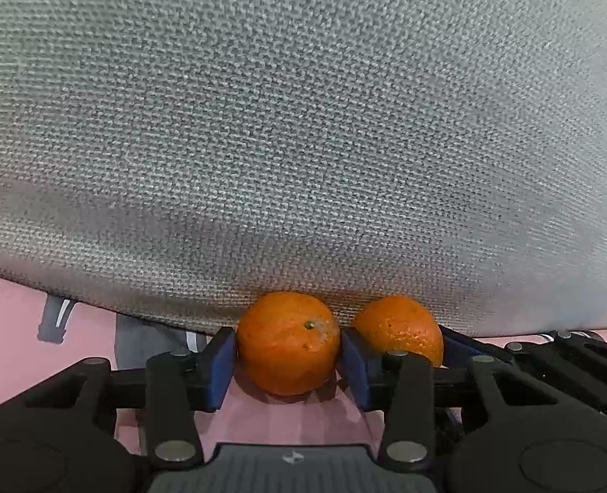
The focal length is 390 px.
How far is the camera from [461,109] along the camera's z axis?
12.4 centimetres

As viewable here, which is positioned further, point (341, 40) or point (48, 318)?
point (48, 318)

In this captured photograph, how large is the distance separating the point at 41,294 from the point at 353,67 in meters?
0.142

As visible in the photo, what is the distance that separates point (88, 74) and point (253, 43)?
4.9cm

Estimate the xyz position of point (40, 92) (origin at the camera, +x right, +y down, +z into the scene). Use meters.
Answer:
(-0.079, -0.046, 0.093)

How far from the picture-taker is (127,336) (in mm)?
137

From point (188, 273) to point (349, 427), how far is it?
0.297 feet

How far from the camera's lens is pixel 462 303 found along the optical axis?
0.191m

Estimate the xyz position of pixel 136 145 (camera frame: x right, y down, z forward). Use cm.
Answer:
(-5.1, -3.1, 11.1)

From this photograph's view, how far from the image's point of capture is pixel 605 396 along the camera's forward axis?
0.103 meters

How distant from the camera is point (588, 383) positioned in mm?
113

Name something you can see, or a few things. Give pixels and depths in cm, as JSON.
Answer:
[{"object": "big grey cushion", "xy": [269, 101], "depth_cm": 11.1}]

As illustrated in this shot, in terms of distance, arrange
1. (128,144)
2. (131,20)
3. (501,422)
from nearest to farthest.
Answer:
(501,422)
(131,20)
(128,144)

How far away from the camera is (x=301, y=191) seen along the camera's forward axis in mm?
132

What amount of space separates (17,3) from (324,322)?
0.501 ft

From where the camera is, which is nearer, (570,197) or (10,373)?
(10,373)

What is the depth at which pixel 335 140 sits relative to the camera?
0.403 ft

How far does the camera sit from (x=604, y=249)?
195 mm
